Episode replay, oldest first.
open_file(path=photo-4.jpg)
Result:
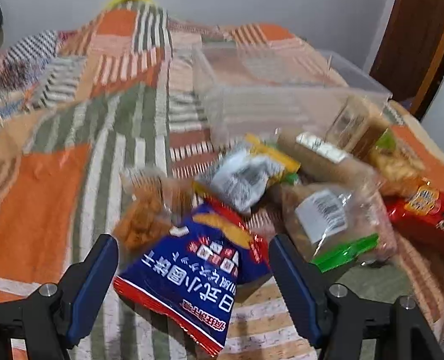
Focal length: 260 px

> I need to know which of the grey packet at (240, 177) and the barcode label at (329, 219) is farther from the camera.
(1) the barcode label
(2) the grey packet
(2)
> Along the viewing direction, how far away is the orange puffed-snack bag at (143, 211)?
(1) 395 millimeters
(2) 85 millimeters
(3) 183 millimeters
(3)
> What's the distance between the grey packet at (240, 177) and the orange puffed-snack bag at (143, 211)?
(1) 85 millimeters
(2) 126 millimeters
(1)
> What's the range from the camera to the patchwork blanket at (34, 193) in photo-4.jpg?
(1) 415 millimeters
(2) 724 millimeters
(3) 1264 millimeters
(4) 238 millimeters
(4)
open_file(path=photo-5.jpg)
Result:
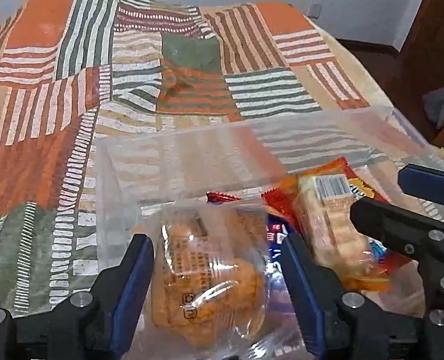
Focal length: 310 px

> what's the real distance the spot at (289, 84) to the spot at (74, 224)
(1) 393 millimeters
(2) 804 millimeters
(1)
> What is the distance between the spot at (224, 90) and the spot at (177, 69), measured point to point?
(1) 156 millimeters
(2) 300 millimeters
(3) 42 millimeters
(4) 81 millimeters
(4)
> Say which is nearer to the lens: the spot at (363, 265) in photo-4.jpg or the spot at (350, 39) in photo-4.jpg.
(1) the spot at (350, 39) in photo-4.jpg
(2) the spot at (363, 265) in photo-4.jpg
(2)
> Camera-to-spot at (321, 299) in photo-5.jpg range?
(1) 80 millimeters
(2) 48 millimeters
(1)
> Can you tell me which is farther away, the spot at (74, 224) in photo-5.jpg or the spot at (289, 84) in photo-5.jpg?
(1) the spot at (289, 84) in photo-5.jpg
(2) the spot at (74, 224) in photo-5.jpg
(1)
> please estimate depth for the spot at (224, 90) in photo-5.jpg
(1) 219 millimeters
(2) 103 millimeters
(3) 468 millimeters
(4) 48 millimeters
(3)
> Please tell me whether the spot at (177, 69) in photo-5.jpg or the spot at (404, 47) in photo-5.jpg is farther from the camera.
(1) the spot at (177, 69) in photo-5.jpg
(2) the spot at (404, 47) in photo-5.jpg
(2)
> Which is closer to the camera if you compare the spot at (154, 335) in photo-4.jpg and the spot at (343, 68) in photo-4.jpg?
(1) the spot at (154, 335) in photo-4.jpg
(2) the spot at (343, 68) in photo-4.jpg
(1)
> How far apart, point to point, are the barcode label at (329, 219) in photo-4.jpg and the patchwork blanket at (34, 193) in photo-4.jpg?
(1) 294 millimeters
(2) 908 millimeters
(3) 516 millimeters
(1)
